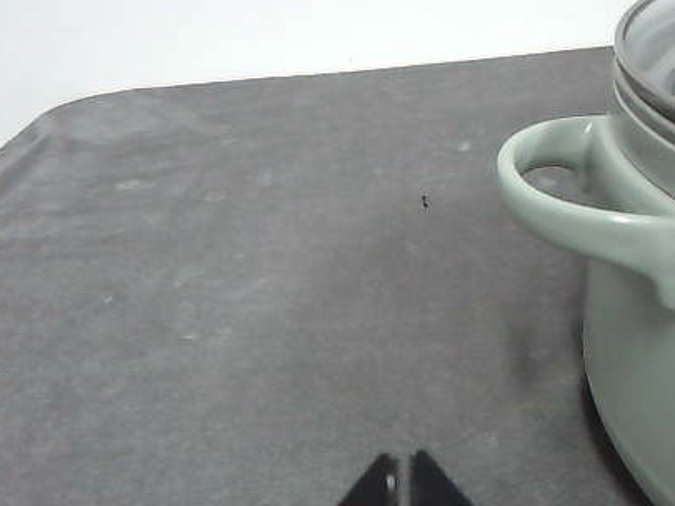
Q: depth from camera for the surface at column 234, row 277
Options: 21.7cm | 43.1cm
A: 43.1cm
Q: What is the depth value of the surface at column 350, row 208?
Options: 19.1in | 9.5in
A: 19.1in
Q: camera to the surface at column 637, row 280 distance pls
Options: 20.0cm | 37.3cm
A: 20.0cm
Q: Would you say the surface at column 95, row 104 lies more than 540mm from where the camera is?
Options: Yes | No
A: Yes
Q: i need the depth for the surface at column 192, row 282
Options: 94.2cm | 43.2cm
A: 43.2cm
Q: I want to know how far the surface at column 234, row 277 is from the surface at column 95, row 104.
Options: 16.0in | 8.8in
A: 16.0in
